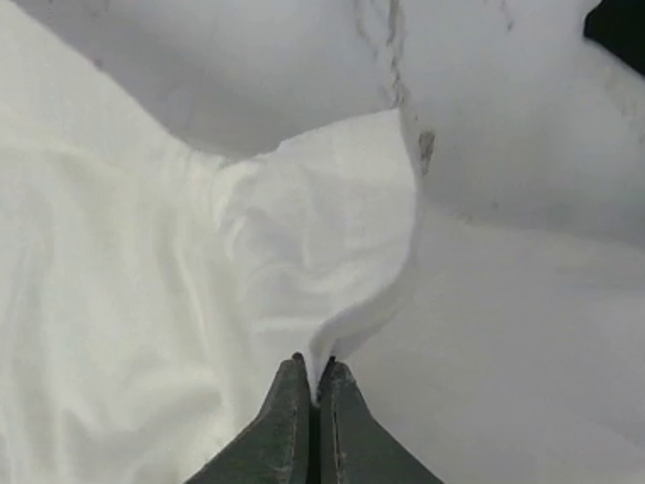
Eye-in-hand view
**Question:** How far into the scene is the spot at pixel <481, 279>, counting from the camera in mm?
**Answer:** 309 mm

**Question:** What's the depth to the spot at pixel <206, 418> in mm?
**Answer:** 355 mm

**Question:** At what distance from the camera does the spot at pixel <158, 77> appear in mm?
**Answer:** 326 mm

